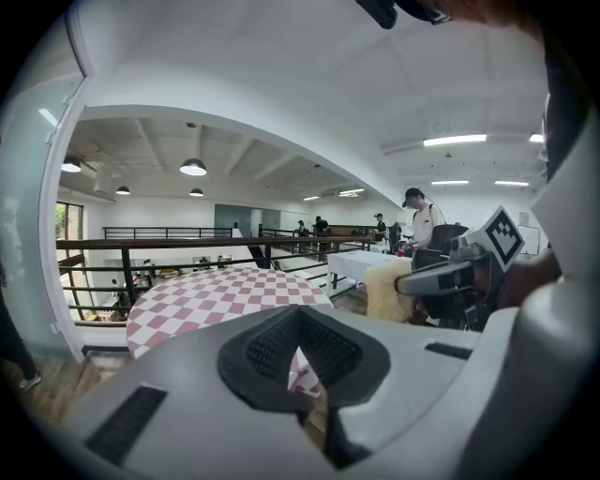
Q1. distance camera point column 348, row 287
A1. About 7.1ft

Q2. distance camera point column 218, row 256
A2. About 17.2ft

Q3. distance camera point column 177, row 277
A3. About 2.4ft

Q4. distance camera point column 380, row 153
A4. About 9.6ft

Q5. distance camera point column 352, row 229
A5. About 17.8ft

